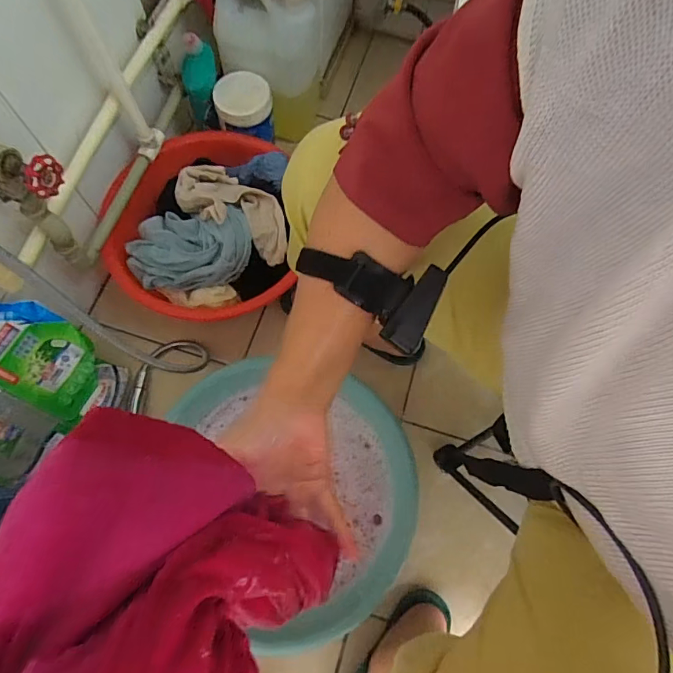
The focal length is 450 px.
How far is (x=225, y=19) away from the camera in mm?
764

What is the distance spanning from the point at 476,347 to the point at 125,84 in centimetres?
63.6

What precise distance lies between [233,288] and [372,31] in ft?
2.355

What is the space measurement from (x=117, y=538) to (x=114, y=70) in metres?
0.689

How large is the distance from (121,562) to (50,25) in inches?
26.78

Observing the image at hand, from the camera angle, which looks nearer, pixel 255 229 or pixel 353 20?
pixel 255 229

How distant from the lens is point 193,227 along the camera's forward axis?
0.732 metres

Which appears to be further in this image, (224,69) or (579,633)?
(224,69)

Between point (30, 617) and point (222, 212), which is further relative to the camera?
point (222, 212)

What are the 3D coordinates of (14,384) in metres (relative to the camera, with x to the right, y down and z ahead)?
(-0.459, 0.068, 0.647)

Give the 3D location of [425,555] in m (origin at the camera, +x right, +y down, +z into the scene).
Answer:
(0.145, 0.356, 0.738)

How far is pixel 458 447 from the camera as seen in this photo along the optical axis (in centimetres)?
78.0

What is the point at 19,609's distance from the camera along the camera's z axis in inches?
6.94

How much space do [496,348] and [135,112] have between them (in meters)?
0.657

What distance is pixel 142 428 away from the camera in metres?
0.274

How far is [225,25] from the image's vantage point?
2.531 feet

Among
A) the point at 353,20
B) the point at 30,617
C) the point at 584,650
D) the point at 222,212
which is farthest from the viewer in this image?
the point at 353,20

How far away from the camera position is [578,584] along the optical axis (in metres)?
0.369

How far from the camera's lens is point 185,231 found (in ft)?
2.405

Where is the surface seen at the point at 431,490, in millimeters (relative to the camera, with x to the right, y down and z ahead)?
(163, 264, 779)

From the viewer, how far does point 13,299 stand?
647mm

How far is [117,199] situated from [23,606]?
2.383 feet

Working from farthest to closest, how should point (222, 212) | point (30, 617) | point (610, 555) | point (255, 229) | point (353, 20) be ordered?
point (353, 20) → point (255, 229) → point (222, 212) → point (610, 555) → point (30, 617)
